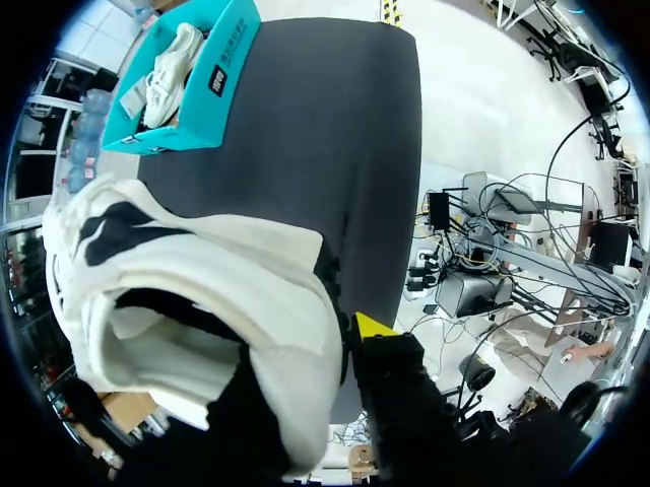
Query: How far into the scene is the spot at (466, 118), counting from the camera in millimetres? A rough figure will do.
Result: around 1025 mm
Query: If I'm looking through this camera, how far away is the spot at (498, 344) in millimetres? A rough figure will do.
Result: around 1096 mm
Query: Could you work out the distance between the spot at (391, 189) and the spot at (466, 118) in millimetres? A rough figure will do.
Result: around 1229 mm
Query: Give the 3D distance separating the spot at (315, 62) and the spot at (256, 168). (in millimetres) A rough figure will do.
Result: around 275 mm
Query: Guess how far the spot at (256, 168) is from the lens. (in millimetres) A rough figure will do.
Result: around 388 mm
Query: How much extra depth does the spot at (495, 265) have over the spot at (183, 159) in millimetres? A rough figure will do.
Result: around 476 mm
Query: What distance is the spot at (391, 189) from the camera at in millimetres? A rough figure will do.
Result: around 394 mm
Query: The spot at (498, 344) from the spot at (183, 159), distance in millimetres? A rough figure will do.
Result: around 2024 mm
